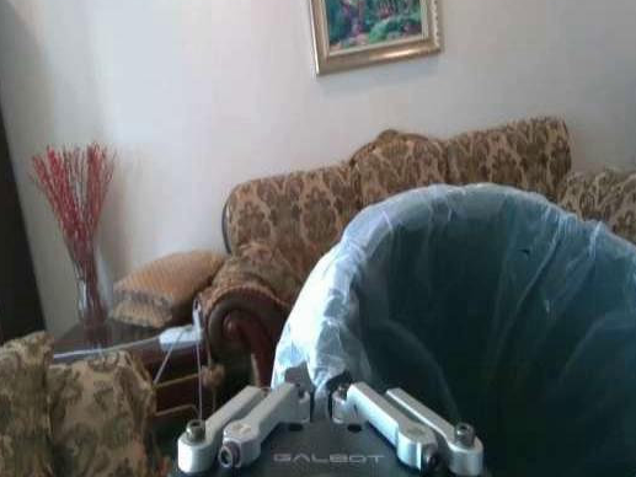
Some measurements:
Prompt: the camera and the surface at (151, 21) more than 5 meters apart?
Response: no

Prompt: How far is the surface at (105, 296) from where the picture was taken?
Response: The depth is 2.34 meters.

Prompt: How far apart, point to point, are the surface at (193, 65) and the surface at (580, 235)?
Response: About 2.39 meters, straight-line.

